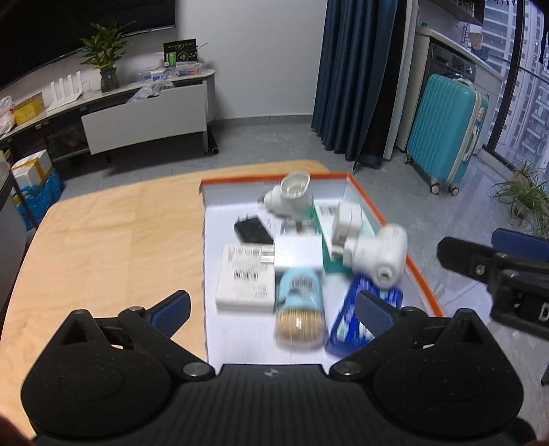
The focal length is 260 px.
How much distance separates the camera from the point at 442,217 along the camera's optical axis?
42.25 inches

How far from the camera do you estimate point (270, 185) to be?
375 mm

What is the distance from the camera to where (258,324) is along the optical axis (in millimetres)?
250

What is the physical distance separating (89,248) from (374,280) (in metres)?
0.381

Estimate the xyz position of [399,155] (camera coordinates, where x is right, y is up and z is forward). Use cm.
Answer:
(84.2, 53.5, 152.2)

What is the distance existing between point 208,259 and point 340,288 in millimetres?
163

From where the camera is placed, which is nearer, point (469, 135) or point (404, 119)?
point (469, 135)

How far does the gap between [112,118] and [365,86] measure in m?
1.200

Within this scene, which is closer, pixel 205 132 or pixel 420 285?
pixel 420 285

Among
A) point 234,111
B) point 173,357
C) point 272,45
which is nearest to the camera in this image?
point 173,357

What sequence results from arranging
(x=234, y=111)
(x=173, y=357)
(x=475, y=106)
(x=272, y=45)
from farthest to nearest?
(x=234, y=111) > (x=272, y=45) > (x=475, y=106) > (x=173, y=357)

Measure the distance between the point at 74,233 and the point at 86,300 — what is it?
5.89 inches

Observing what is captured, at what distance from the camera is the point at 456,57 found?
1.061 metres

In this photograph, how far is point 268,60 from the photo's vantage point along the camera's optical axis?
1349mm

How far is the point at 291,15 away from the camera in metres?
1.137

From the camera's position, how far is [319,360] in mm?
225

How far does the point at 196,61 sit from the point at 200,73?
6.47 inches

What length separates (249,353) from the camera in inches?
8.88

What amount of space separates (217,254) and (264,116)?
61.39 inches

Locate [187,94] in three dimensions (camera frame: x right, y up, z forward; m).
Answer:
(-0.379, 0.620, 0.971)

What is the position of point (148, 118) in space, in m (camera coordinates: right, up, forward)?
(-0.562, 0.524, 0.976)

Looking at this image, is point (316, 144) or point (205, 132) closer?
point (205, 132)

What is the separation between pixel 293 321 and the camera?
0.223 m
